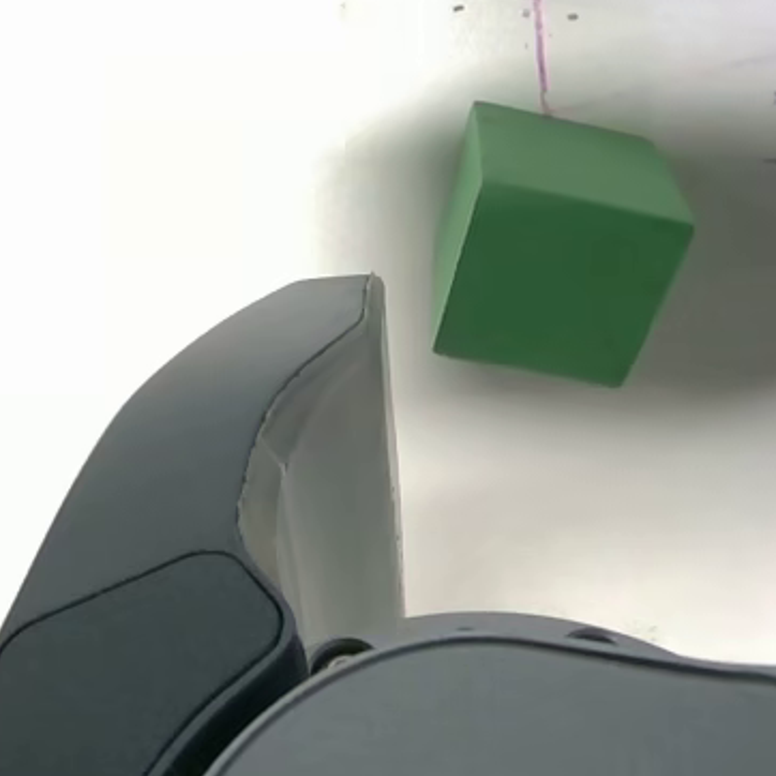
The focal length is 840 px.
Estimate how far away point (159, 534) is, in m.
0.077
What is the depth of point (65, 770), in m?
0.061
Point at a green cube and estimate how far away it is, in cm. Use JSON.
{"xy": [556, 241], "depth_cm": 15.2}
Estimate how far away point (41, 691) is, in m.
0.066
